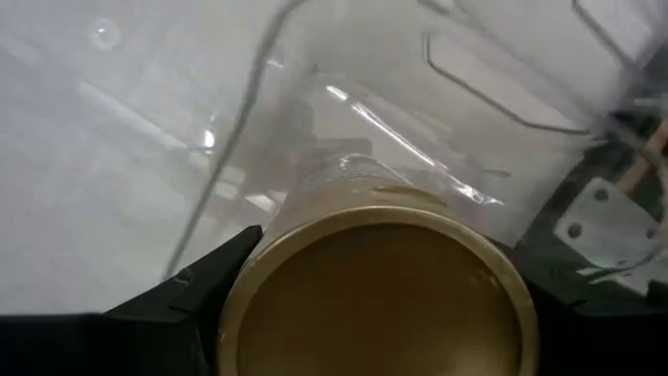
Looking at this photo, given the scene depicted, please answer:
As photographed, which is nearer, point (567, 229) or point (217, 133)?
point (217, 133)

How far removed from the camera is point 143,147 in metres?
0.203

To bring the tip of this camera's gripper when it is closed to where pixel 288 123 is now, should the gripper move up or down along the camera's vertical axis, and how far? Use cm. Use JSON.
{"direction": "up", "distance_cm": 5.9}

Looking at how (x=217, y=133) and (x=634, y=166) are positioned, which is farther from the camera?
(x=634, y=166)

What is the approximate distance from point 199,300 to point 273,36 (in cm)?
17.6

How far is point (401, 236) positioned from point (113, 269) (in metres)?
0.216

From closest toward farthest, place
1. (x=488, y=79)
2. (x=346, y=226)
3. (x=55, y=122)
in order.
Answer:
1. (x=346, y=226)
2. (x=55, y=122)
3. (x=488, y=79)

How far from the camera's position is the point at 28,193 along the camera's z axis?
19.9cm

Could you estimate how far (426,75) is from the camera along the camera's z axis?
218mm

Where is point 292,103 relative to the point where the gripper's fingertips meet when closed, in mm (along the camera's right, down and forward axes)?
(-34, -70, 101)

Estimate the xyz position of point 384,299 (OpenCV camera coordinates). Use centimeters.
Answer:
(1.1, 2.3, 7.1)

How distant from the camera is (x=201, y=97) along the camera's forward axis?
7.97 inches

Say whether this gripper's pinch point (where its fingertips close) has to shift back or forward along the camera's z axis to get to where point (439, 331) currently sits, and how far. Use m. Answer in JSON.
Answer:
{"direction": "back", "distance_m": 0.037}

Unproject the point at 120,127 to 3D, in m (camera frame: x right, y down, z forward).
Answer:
(-0.124, -0.035, 0.199)

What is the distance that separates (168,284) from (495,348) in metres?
0.071

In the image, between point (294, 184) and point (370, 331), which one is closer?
point (370, 331)

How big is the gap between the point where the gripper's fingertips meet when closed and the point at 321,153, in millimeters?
118

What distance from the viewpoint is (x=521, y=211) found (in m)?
0.246

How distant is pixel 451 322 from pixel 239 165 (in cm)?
16.9

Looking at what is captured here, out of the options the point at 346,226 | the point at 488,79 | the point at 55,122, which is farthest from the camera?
the point at 488,79

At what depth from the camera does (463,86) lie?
22.3cm

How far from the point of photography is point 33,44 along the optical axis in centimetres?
18.5

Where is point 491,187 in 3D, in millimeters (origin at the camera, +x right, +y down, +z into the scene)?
(113, 0, 239)

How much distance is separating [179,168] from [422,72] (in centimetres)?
16.5

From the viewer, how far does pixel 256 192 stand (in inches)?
8.58

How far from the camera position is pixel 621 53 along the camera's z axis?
0.233 m

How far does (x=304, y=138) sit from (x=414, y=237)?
0.156m
